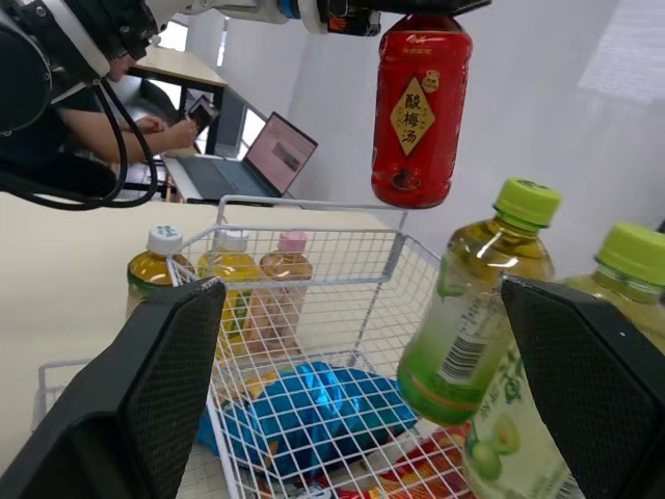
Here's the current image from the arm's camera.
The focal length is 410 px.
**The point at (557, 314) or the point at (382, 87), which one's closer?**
The point at (557, 314)

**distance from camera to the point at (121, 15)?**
24.8 centimeters

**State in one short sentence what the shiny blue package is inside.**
The shiny blue package is in a white wire basket.

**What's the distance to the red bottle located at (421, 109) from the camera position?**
21.2 centimeters

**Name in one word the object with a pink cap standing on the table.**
Bottle

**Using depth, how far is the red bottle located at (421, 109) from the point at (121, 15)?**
19.5 centimeters

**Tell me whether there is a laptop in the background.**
Yes, there is.

